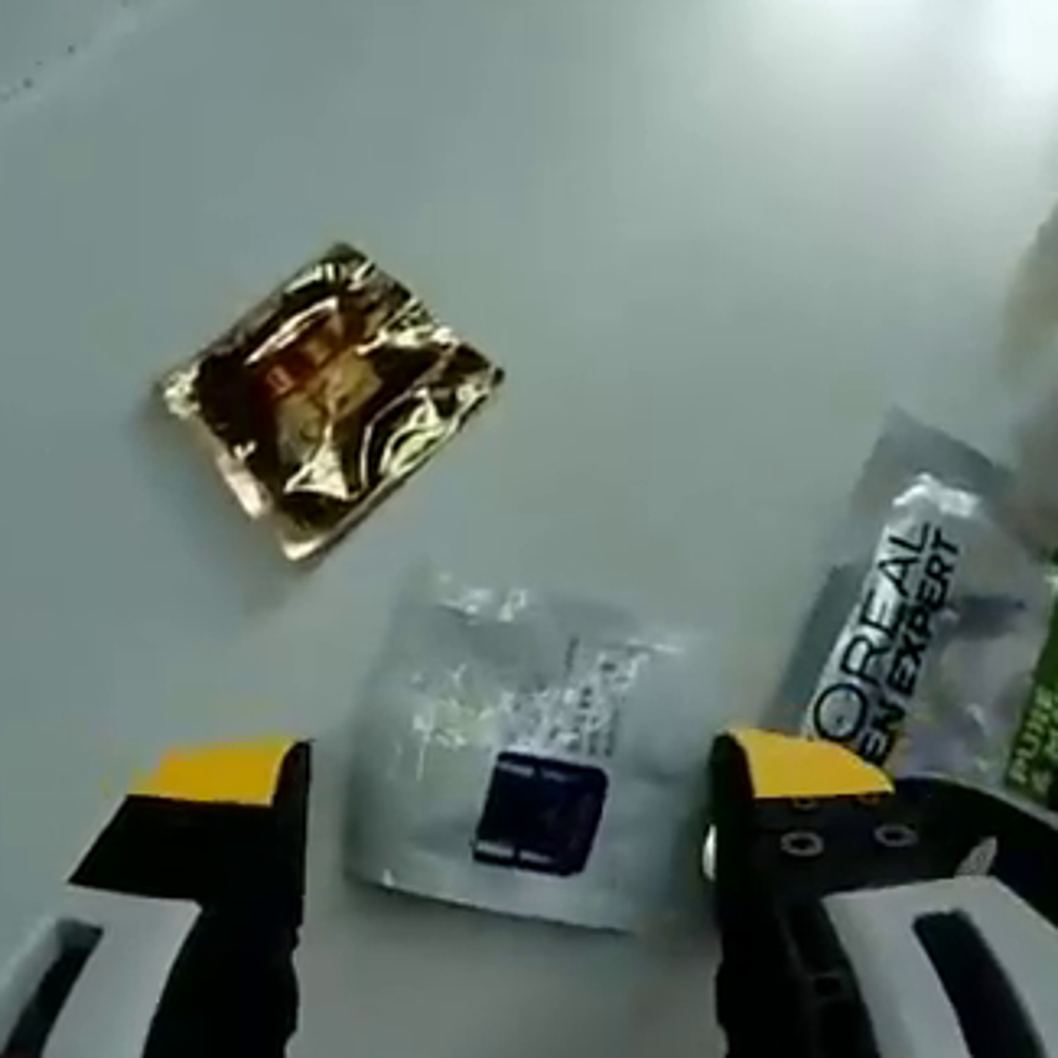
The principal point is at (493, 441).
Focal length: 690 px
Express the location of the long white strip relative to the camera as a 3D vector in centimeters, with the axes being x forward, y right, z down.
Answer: (23.5, -20.8, -15.1)
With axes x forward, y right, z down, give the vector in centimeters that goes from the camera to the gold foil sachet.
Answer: (15.8, -3.8, -0.9)
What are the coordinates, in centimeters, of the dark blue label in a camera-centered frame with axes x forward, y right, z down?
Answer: (11.6, 1.1, 7.4)
